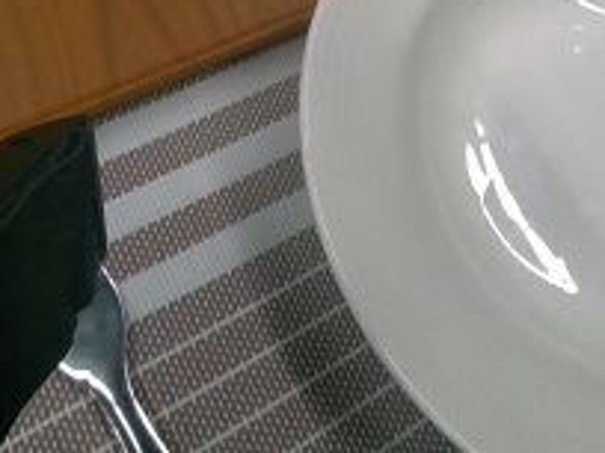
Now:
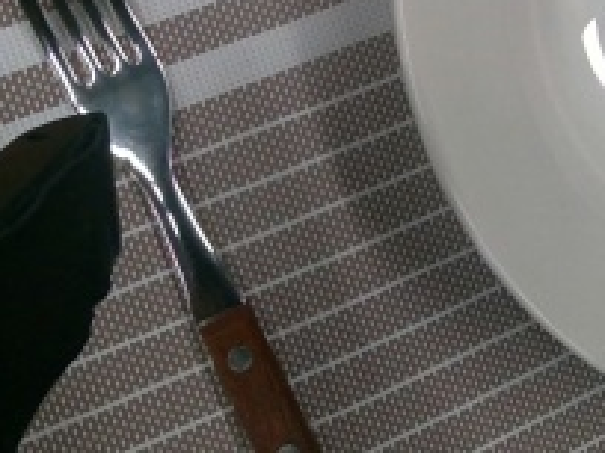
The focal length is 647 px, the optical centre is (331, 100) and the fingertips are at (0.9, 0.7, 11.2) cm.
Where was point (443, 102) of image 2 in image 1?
[366, 273]
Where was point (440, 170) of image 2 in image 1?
[372, 337]
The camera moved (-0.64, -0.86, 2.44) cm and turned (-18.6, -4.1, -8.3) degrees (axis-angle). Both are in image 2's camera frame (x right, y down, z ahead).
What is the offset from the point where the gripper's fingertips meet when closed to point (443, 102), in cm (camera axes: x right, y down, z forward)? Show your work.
Match in image 1: (366, 273)
Lens distortion: small
With the camera's turn undone = (366, 273) rotated by (18.6, 4.1, 8.3) degrees = (401, 66)
Shift in x = 401 − 443 = -42 px
Pixels from centre = 401 − 331 = 70 px
Depth = (focal length × move right − pixels from centre × move ahead) / shift = (647 × (-0.64) − 70 × 2.44) / (-42) = (-414.08 − 170.8) / (-42) = -584.88 / (-42) = 13.9 cm
Right of the camera = (x − centre x) × depth / focal length = (443 − 331) × 13.9 / 647 = 2.4 cm
Down from the camera = (y − centre y) × depth / focal length = (102 − 100) × 13.9 / 647 = 0.0 cm
Offset = (right, down, depth) − fingertips = (2.4, 0.0, 13.9) − (0.9, 0.7, 11.2) = (1.5, -0.7, 2.7) cm
Between the fingers? no
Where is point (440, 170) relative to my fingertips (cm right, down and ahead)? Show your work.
Match in image 1: (372, 337)
Lens distortion: small
With the camera's turn undone = (372, 337) rotated by (18.6, 4.1, 8.3) degrees = (397, 125)
Shift in y = 125 − 170 = -45 px
Pixels from centre = 125 − 100 = 25 px
Depth = (focal length × move down − pixels from centre × move ahead) / shift = (647 × (-0.86) − 25 × 2.44) / (-45) = (-556.42 − 61) / (-45) = -617.42 / (-45) = 13.7 cm
Right of the camera = (x − centre x) × depth / focal length = (440 − 331) × 13.7 / 647 = 2.3 cm
Down from the camera = (y − centre y) × depth / focal length = (170 − 100) × 13.7 / 647 = 1.5 cm
Offset = (right, down, depth) − fingertips = (2.3, 1.5, 13.7) − (0.9, 0.7, 11.2) = (1.4, 0.8, 2.5) cm
Between the fingers? no
